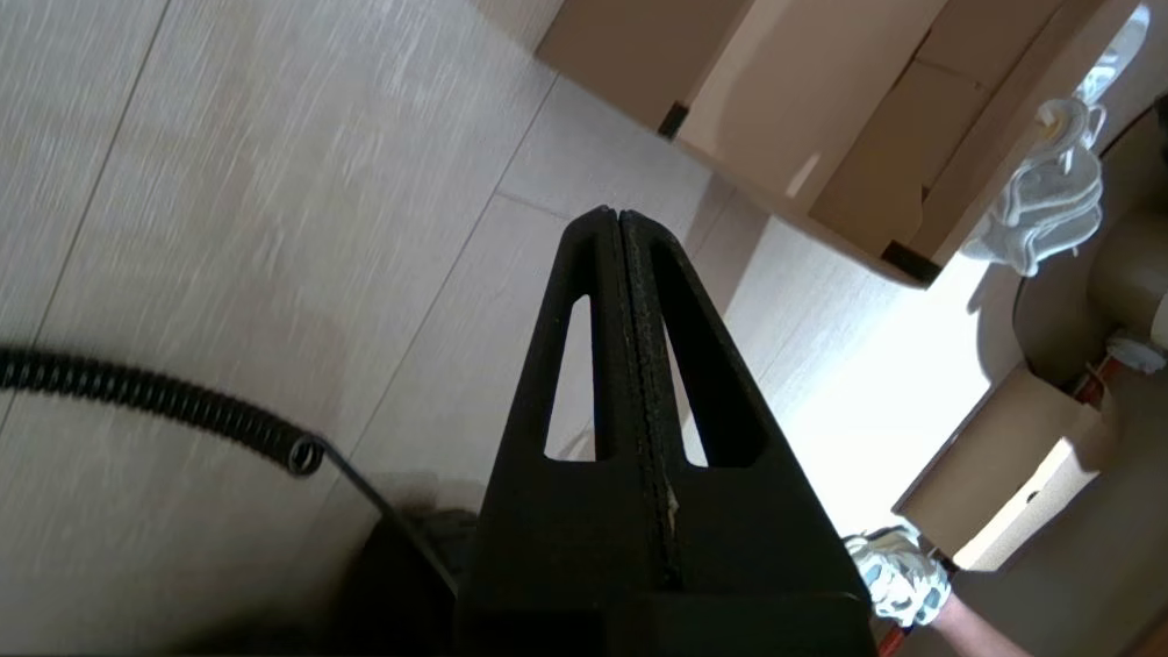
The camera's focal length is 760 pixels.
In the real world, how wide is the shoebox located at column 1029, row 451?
26.9 cm

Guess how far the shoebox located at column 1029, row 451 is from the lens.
100.3 cm

